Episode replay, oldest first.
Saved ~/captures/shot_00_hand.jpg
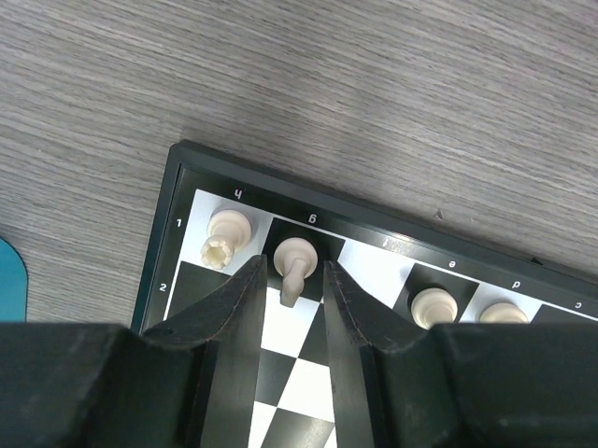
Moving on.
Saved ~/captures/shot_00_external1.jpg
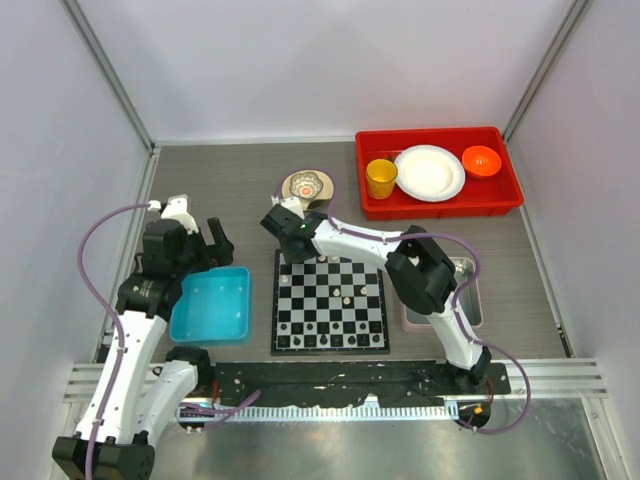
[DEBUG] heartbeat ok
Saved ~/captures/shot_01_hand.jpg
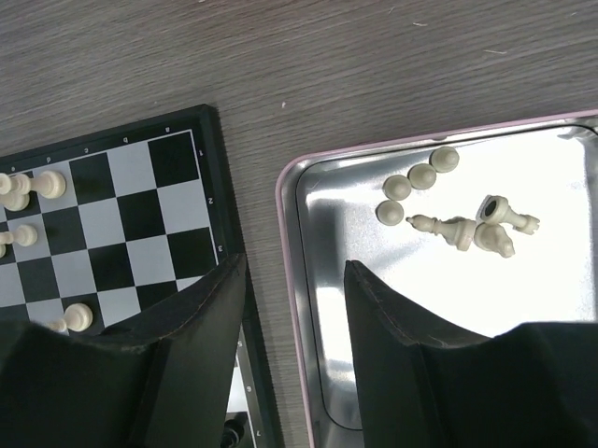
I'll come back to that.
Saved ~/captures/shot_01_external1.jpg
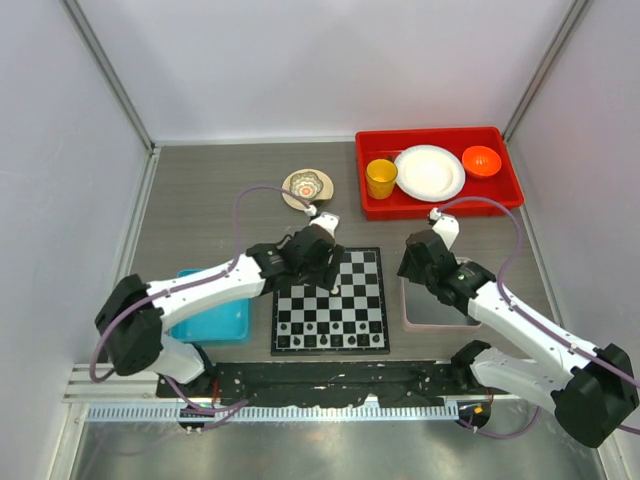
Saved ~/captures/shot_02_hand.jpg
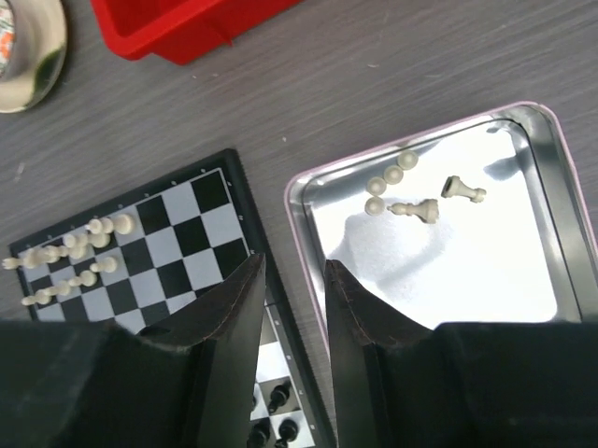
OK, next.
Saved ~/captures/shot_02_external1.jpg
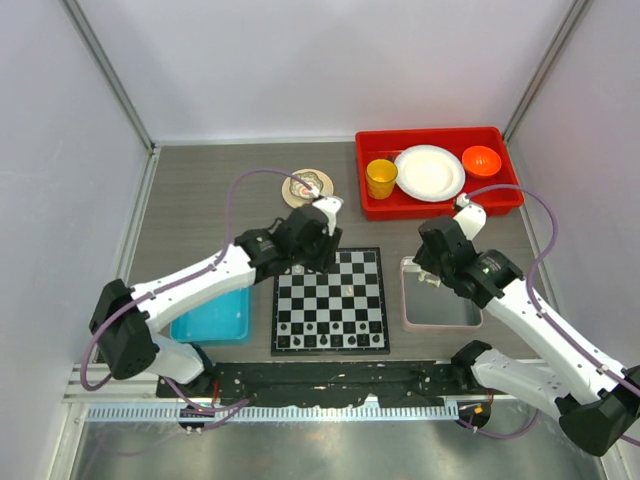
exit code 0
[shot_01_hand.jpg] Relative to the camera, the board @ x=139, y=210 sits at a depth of 9.7 inches.
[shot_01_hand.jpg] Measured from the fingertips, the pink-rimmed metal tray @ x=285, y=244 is 1.6 inches away.
